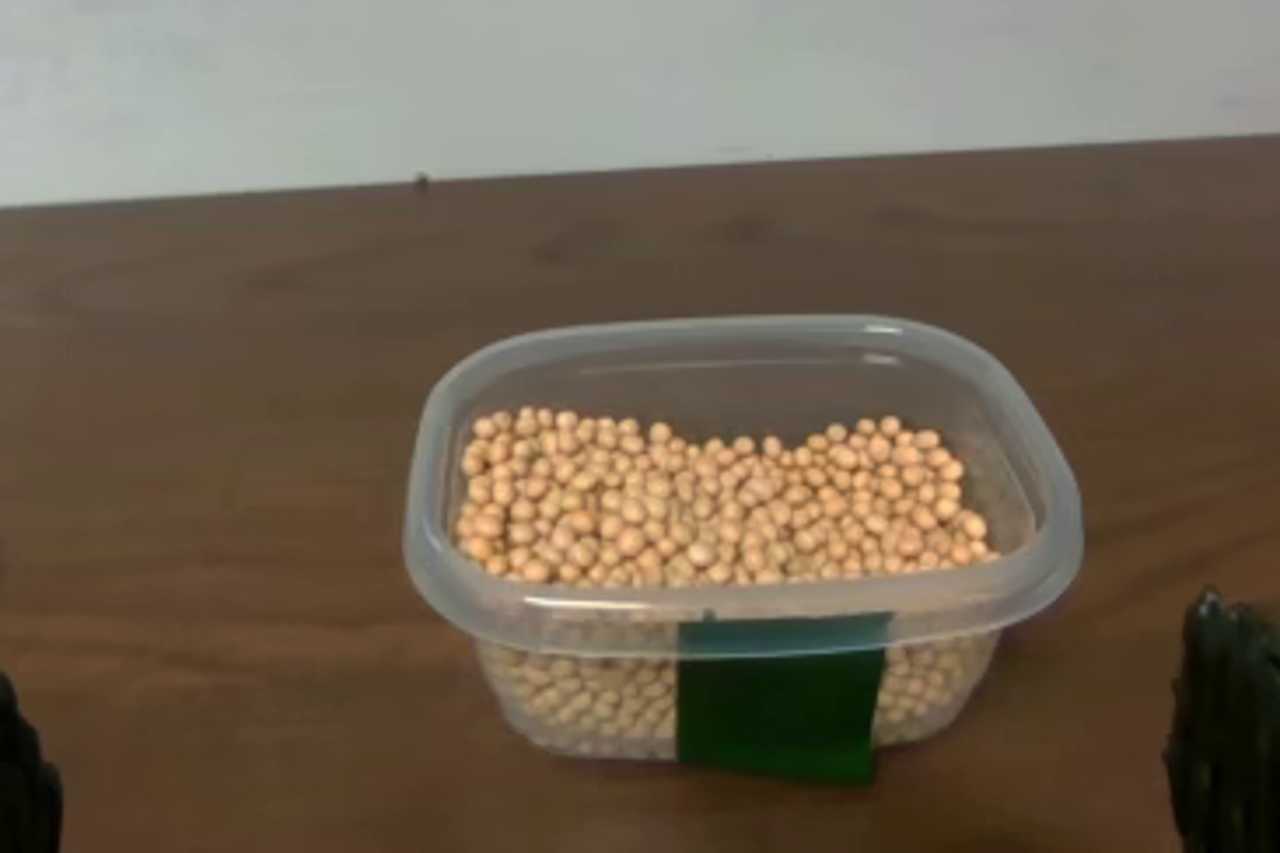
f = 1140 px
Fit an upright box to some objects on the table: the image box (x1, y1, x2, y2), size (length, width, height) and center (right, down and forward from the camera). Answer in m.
1. clear plastic container: [406, 315, 1081, 759], [0.157, 0.116, 0.073], [0.022, 0.036, 0.308] m

